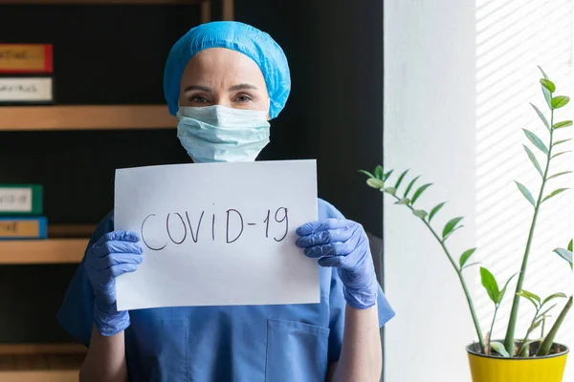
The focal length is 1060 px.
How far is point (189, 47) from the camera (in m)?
1.657
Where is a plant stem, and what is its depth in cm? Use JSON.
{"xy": [527, 253], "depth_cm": 181.7}
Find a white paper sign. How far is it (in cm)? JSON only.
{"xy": [218, 233], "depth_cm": 155.8}
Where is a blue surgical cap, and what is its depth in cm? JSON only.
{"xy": [236, 43], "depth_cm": 164.5}
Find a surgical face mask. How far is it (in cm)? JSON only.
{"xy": [222, 133], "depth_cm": 163.0}
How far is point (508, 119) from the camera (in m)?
2.067
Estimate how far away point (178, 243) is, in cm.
155.7
